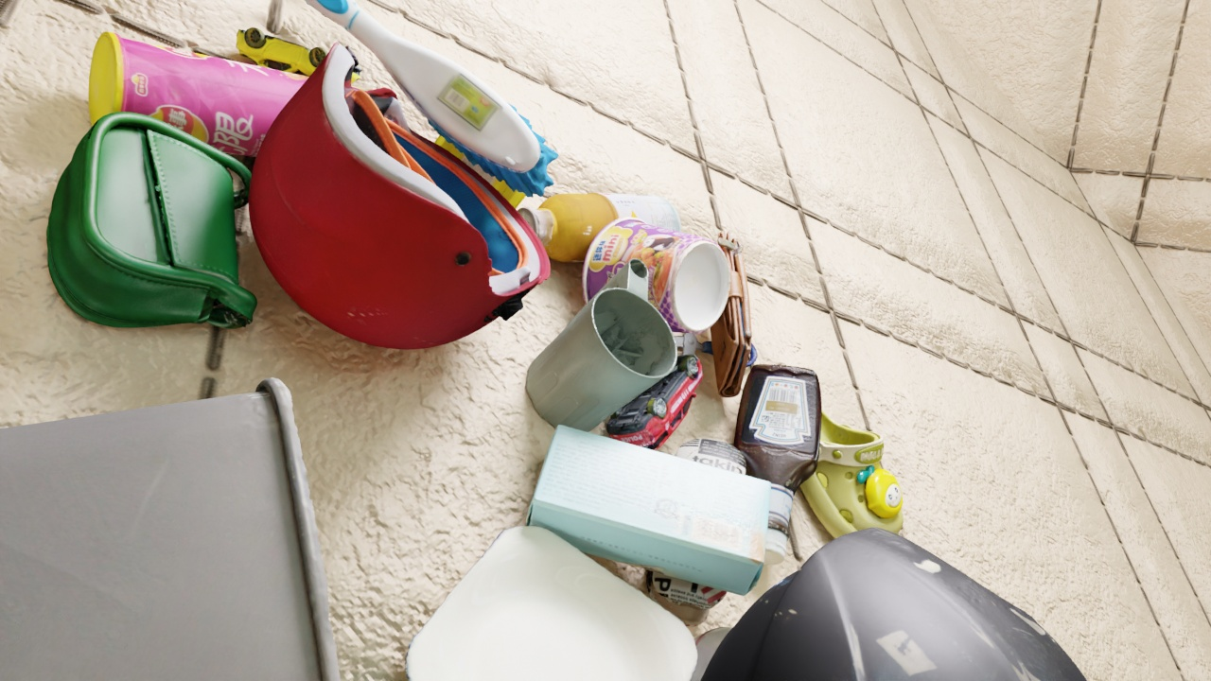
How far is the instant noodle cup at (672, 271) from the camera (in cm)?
78.5
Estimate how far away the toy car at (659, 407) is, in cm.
76.8
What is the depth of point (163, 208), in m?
0.529
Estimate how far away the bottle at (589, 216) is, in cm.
83.5
